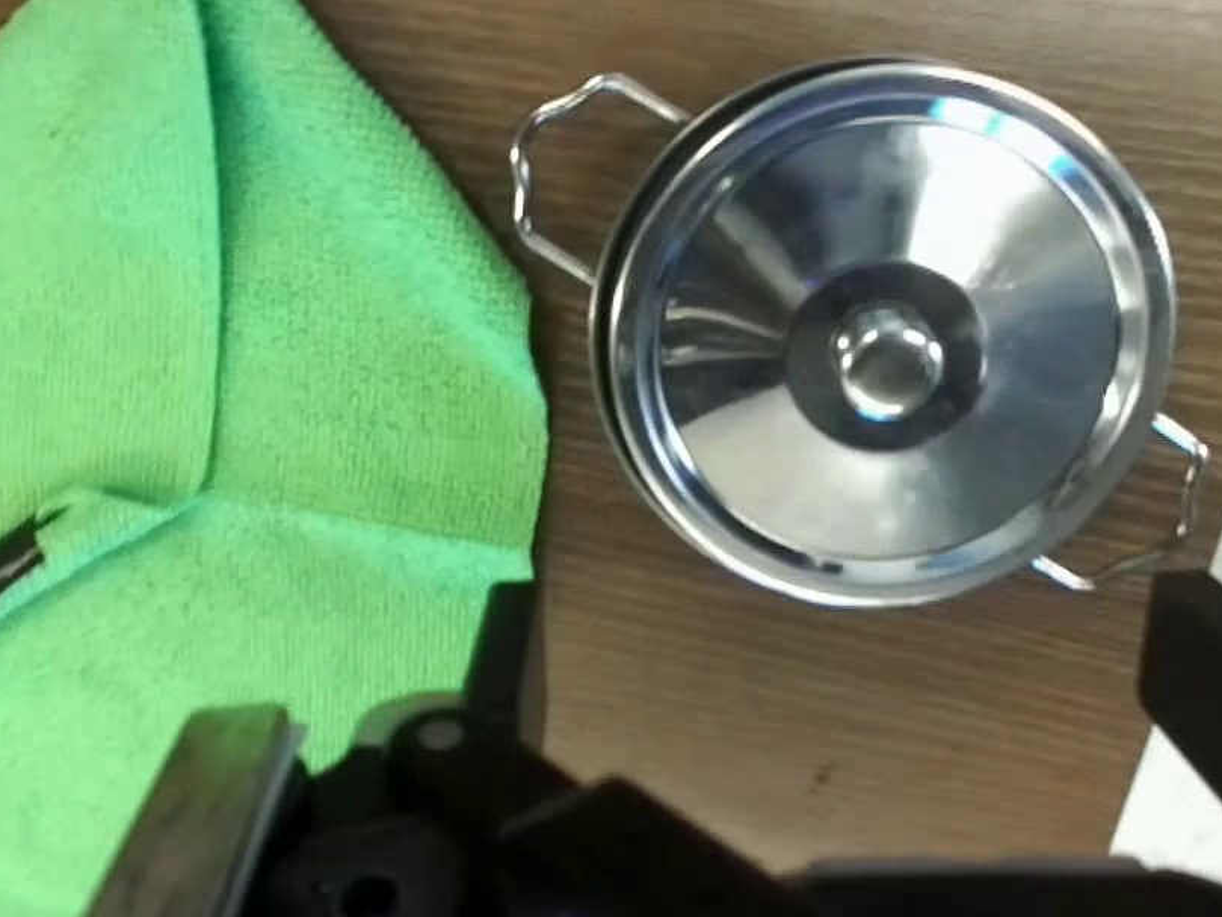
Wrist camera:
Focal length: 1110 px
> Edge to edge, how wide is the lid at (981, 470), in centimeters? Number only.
11.6
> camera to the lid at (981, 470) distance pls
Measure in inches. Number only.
9.2
